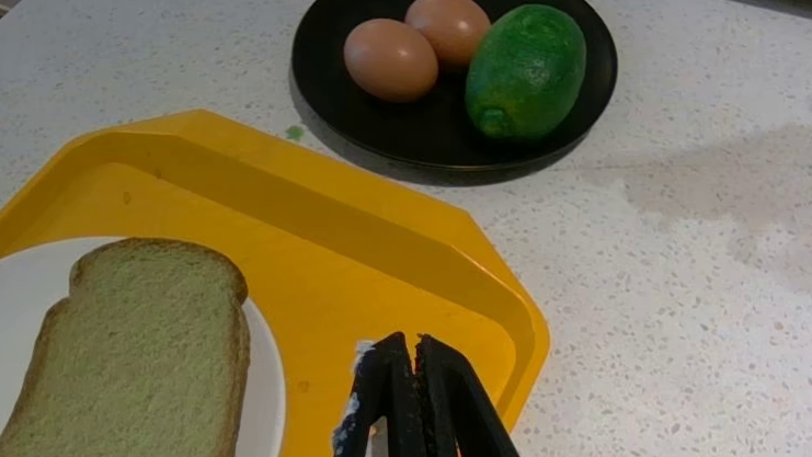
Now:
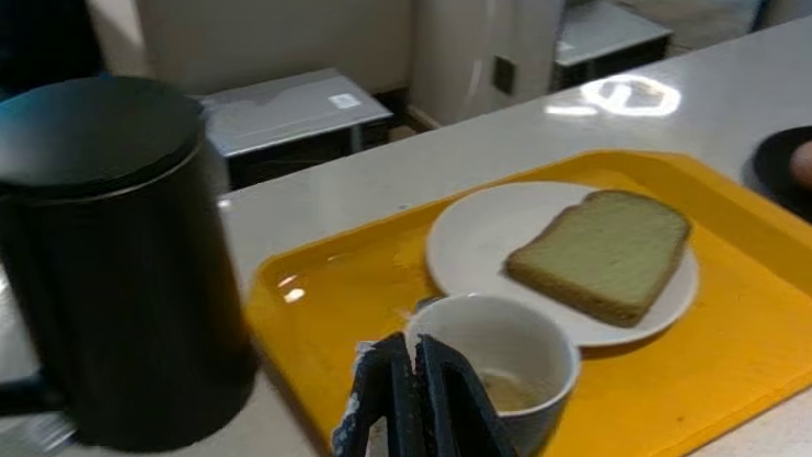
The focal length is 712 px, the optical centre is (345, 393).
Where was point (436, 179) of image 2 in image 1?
[142, 92]
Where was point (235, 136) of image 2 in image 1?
out of view
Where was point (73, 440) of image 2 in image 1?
out of view
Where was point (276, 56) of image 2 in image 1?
out of view
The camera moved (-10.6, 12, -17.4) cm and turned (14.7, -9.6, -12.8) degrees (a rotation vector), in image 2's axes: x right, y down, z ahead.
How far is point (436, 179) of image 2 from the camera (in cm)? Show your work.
Same point in image 1: (142, 92)
Lens distortion: small
Corrected for the turn = (142, 92) rotated by (-14.7, 9.6, 12.8) degrees = (321, 273)
Shift in x = 321 - 436 = -115 px
Pixels from centre = 321 - 345 = -24 px
Depth = (focal length * move right - pixels from centre * move ahead) / shift = (712 * (-10.6) - (-24) * (-17.4)) / (-115) = (-7547.2 - 417.6) / (-115) = -7964.8 / (-115) = 69.3 cm
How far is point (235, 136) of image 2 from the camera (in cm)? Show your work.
Same point in image 1: out of view, so can't triangulate
Estimated depth ~ 190.7 cm
